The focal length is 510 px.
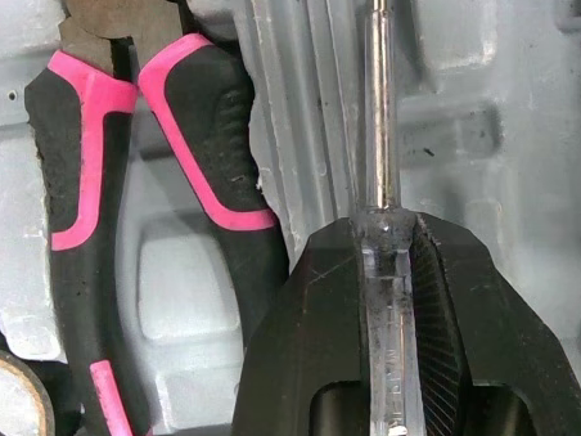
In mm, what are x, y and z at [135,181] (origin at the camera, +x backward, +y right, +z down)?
(-120, -35, -9)

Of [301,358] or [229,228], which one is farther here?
[229,228]

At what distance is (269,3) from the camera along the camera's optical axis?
0.103m

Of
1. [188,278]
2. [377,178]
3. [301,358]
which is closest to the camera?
[301,358]

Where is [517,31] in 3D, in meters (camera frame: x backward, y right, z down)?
(-0.100, 0.048, -0.040)

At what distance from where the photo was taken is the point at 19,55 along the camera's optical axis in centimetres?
11.5

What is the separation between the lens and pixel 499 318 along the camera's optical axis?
0.065 meters

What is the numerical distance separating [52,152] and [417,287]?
8.3 centimetres

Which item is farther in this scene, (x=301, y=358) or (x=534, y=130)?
(x=534, y=130)

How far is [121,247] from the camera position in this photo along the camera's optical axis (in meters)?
0.121

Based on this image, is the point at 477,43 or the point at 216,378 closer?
the point at 477,43

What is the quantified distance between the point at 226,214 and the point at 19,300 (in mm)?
56

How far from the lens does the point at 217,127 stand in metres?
0.107

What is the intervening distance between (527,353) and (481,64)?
0.208ft

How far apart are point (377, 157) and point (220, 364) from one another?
0.205 ft

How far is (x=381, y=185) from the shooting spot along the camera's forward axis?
3.88 inches

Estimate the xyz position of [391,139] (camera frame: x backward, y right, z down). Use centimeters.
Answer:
(-10.0, 2.1, -1.6)

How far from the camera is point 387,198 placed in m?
0.098

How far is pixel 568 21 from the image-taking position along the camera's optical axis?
9.8cm

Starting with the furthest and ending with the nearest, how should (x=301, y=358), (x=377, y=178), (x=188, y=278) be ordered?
1. (x=188, y=278)
2. (x=377, y=178)
3. (x=301, y=358)

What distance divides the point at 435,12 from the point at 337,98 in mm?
27

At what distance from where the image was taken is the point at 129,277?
0.122 meters
